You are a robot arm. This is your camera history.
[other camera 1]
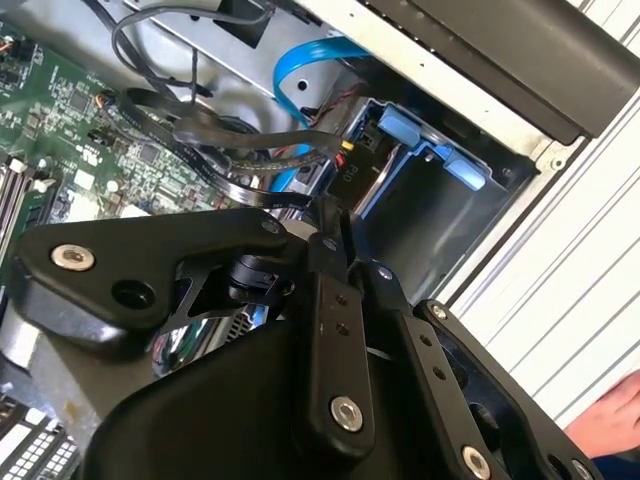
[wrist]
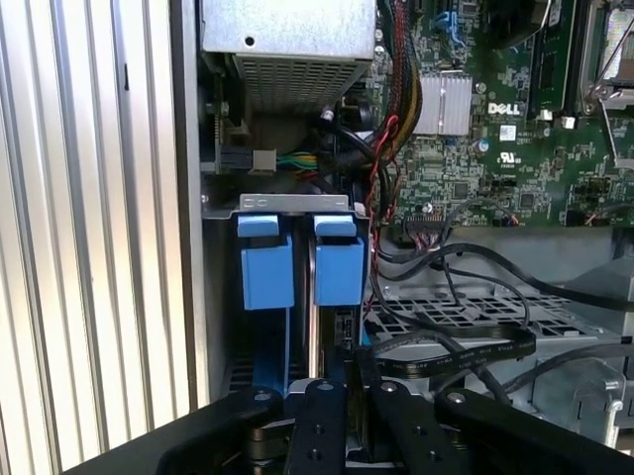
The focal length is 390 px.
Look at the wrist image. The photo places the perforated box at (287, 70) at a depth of 159 mm.
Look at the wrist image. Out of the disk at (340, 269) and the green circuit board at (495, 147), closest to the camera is the disk.
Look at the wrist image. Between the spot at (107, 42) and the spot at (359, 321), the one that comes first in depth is the spot at (359, 321).
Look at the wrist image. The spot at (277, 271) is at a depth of 163 mm.
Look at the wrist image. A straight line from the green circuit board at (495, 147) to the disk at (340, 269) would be 209 mm long.
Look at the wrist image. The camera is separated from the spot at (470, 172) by 306 mm.
